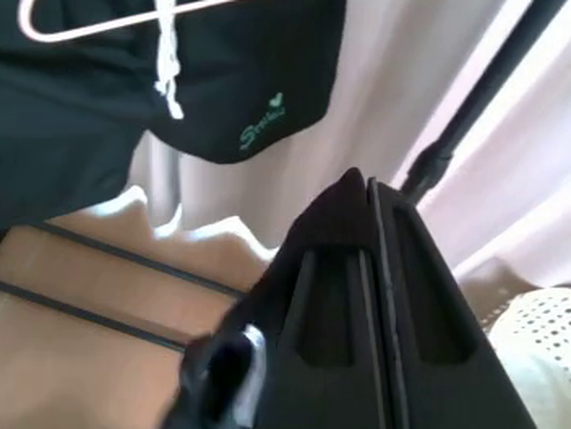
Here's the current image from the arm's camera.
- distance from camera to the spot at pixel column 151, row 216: 52 in
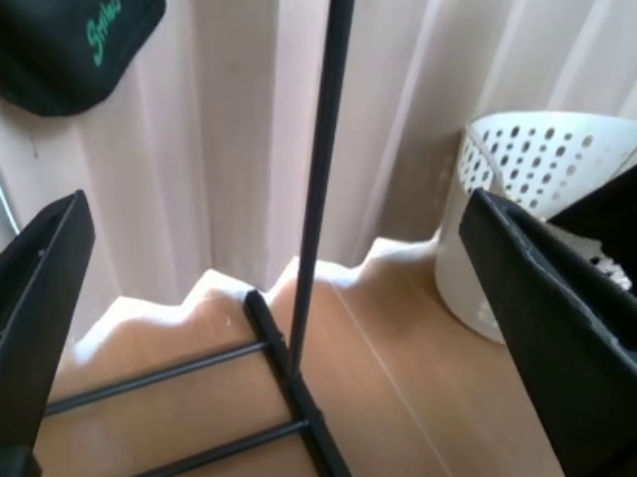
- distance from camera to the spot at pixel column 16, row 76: 16 in
